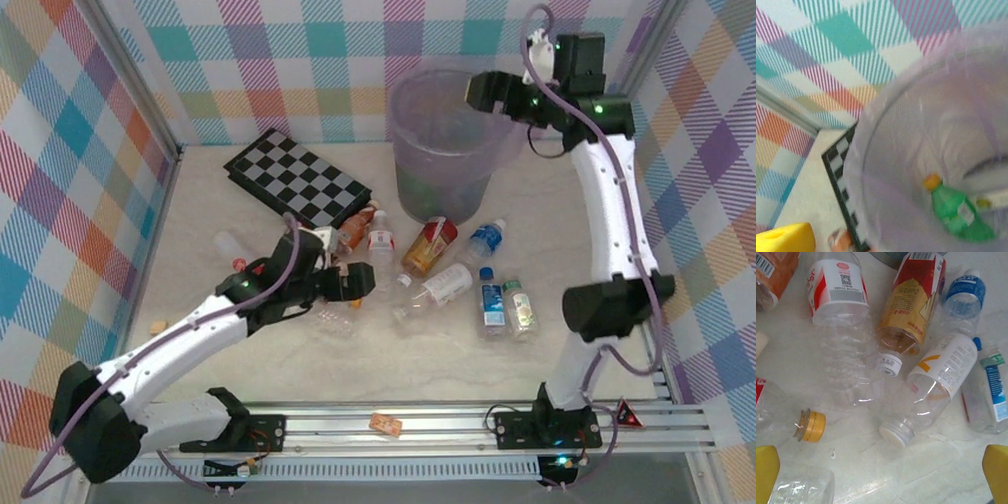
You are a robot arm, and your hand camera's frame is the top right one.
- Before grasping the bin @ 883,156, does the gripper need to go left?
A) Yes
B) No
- A) Yes
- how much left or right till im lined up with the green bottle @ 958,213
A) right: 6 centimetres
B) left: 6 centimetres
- A) right: 6 centimetres
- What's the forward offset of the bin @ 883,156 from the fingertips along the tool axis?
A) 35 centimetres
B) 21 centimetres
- B) 21 centimetres
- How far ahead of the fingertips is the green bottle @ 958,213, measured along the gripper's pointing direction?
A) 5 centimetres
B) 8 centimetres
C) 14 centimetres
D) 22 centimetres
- D) 22 centimetres
